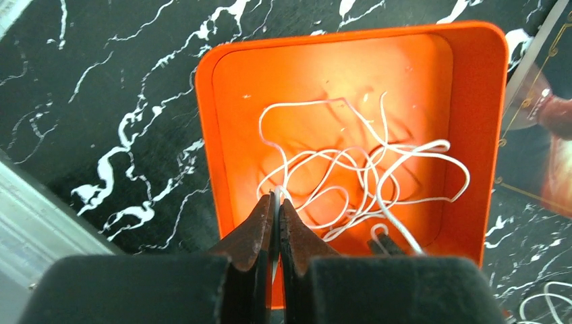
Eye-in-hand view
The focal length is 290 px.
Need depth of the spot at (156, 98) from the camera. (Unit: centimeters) The camera is 22.5 cm from the spot at (156, 98).
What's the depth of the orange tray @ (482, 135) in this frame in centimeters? Depth: 19.2 cm.
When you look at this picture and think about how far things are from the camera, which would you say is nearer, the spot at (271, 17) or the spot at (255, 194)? It's the spot at (271, 17).
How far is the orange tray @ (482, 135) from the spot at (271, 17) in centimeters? They're about 16.7 cm apart.
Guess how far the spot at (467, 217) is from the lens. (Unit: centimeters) Looks like 21.8 cm.
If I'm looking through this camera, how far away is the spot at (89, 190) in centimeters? That's 24.7 cm.
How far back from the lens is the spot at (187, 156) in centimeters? That's 23.9 cm.
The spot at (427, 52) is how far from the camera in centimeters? It's 21.7 cm away.
